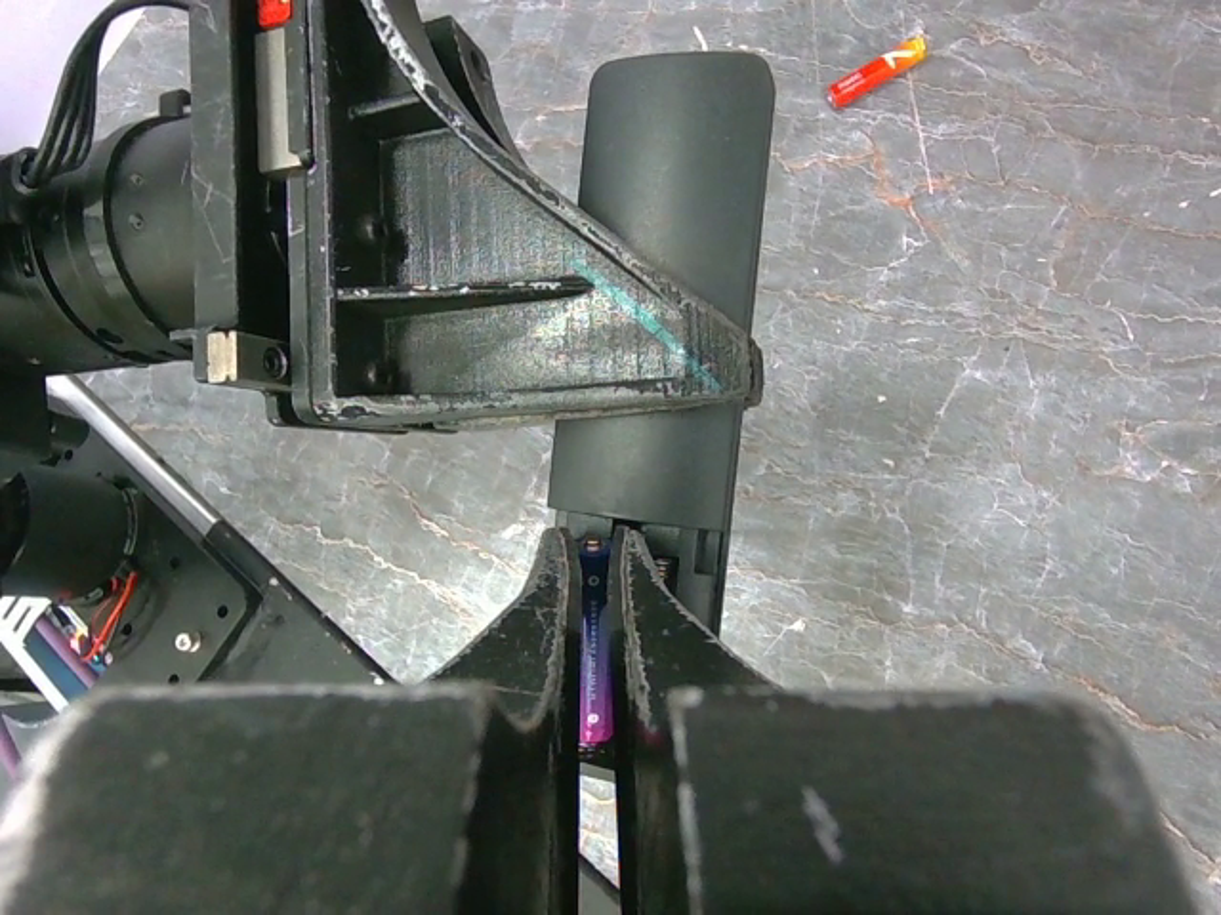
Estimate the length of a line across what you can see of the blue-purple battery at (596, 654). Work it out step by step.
Physical size: about 3.8 cm
Opposite edges: (596, 746), (598, 542)
Size in the image = sqrt((598 - 596)^2 + (746 - 542)^2) = 204 px
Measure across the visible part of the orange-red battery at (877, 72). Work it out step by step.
Physical size: about 4.6 cm
Opposite edges: (829, 101), (926, 44)
Size in the image = sqrt((926 - 829)^2 + (101 - 44)^2) = 113 px
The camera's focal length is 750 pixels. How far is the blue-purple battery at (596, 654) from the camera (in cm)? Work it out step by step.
Depth = focal length * physical size / size in the image = 750 * 3.8 / 204 = 14.0 cm
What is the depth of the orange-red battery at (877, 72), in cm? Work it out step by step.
Depth = focal length * physical size / size in the image = 750 * 4.6 / 113 = 30.5 cm
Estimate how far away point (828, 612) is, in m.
0.288
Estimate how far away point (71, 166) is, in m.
0.170
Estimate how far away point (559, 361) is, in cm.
14.5
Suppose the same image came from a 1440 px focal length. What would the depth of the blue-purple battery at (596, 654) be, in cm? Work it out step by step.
Depth = focal length * physical size / size in the image = 1440 * 3.8 / 204 = 26.8 cm
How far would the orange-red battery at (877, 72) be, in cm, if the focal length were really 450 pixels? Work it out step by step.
Depth = focal length * physical size / size in the image = 450 * 4.6 / 113 = 18.3 cm
